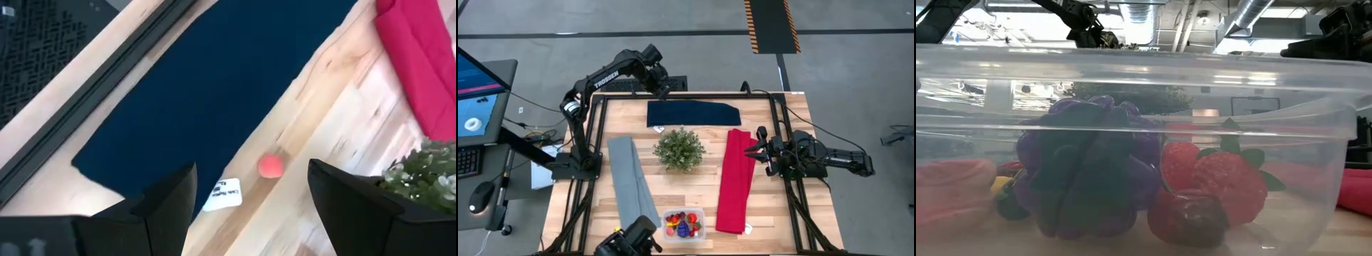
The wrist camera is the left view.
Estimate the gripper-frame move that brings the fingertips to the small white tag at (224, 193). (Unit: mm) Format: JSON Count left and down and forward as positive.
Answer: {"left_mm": 18, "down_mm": 117, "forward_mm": 147}
